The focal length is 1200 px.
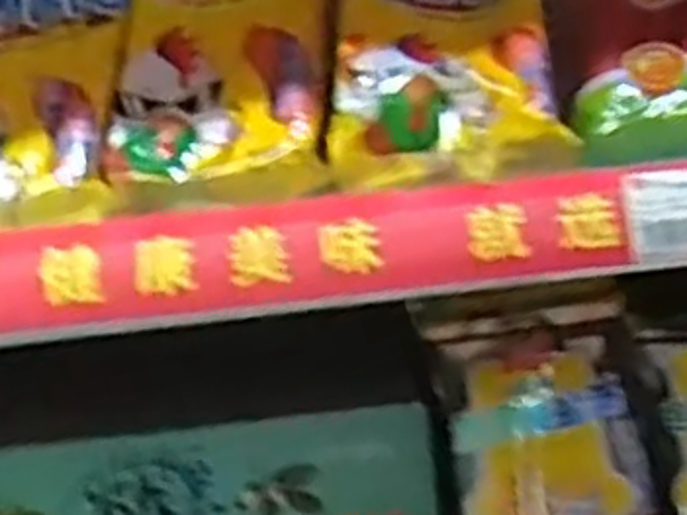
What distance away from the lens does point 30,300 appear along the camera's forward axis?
0.527 m

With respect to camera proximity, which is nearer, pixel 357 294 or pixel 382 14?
pixel 357 294

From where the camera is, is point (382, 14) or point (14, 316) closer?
point (14, 316)

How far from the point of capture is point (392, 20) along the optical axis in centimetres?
60.9

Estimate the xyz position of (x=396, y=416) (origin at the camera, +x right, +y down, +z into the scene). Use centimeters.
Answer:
(3.0, 9.0, 67.8)

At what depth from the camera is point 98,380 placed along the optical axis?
93.2 cm

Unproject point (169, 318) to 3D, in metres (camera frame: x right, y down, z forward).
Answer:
(-0.074, 0.026, 0.526)

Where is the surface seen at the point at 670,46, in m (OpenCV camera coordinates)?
(0.161, -0.104, 0.587)

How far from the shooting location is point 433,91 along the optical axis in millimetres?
560

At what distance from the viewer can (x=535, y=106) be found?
549mm

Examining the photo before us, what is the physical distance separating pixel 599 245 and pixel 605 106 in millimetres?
94

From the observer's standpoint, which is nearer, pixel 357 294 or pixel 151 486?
pixel 357 294

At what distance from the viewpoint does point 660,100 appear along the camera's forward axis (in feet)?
1.892

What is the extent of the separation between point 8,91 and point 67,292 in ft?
0.484

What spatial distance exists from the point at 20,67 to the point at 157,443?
21.5 centimetres

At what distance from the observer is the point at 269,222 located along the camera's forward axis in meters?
0.529

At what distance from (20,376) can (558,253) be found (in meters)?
0.536

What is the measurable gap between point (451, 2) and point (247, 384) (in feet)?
1.313

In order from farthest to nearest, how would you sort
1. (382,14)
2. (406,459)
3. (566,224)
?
(406,459)
(382,14)
(566,224)

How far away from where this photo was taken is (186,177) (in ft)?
1.943

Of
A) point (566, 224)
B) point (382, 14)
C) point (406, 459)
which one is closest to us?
point (566, 224)

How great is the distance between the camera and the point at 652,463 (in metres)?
0.606

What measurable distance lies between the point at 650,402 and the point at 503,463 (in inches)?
3.33
